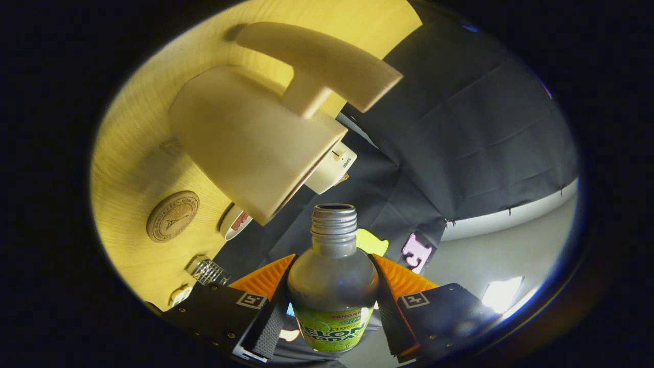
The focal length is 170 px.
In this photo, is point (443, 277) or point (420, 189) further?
point (443, 277)

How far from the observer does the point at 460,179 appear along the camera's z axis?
39.64 inches

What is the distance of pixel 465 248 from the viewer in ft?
5.68

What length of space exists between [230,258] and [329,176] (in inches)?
22.28

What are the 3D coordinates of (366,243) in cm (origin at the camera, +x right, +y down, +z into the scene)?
(19.0, 32.9, 86.3)

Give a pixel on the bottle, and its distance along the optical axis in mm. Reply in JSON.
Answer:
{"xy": [332, 286], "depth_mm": 85}

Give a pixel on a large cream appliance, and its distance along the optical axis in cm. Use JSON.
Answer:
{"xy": [255, 138], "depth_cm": 6.0}

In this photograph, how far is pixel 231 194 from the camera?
70mm

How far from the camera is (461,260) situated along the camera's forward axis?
1606mm

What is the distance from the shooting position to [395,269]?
105 mm

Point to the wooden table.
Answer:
(133, 153)

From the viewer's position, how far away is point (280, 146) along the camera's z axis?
61mm

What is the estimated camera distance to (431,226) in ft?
3.92

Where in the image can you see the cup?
[236, 223]

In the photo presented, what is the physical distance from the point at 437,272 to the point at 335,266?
8.577 ft

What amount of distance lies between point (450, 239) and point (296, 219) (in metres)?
2.50

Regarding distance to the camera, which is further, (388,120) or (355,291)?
(388,120)

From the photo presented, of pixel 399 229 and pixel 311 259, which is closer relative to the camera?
pixel 311 259

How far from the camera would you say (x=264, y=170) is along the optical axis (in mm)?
62

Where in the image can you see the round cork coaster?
(172, 215)

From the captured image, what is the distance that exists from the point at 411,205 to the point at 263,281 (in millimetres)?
1209

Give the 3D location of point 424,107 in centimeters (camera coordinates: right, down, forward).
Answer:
(57.9, -59.4, 79.5)
